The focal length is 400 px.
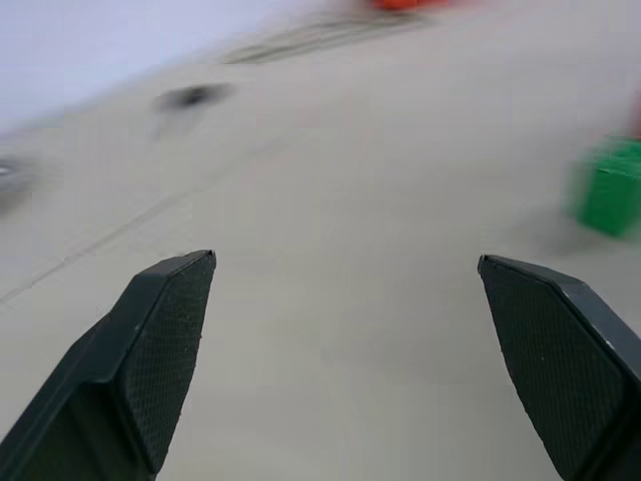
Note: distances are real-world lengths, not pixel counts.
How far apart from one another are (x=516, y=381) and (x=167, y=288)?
0.245 ft

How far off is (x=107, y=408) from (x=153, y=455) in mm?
15

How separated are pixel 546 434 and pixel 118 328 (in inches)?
3.12

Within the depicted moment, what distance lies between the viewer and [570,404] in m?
0.068

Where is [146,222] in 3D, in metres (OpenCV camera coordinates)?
(-0.147, -0.016, 0.332)

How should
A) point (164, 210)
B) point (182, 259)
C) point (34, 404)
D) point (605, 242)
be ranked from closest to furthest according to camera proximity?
point (34, 404), point (182, 259), point (605, 242), point (164, 210)

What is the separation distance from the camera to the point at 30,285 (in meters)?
0.297

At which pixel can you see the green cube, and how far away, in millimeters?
[611,184], 210 millimeters

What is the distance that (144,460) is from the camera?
0.214 ft

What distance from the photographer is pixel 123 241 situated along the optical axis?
0.318m

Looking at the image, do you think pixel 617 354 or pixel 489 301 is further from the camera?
pixel 489 301

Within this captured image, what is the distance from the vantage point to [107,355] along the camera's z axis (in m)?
0.059

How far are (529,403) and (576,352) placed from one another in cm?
1.9

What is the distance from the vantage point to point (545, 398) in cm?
7.4

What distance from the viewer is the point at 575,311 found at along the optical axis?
0.068 meters

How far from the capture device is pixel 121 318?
0.065 m

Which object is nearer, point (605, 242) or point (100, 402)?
point (100, 402)

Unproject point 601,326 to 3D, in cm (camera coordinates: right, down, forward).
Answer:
(4.7, 1.4, 6.5)
